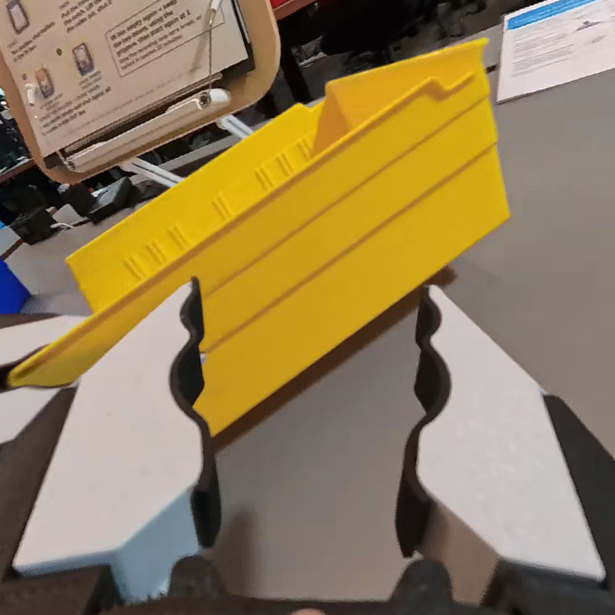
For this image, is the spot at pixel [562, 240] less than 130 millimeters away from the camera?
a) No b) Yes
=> a)
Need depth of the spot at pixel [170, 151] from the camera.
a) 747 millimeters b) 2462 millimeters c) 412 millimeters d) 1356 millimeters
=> b)
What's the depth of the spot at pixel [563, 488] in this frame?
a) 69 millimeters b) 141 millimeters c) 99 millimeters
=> a)
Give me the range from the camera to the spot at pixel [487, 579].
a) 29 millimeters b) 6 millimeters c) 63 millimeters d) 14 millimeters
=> c)
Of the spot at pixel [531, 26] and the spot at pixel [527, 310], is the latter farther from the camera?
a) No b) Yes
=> a)
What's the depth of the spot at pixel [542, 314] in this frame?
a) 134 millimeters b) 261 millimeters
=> b)
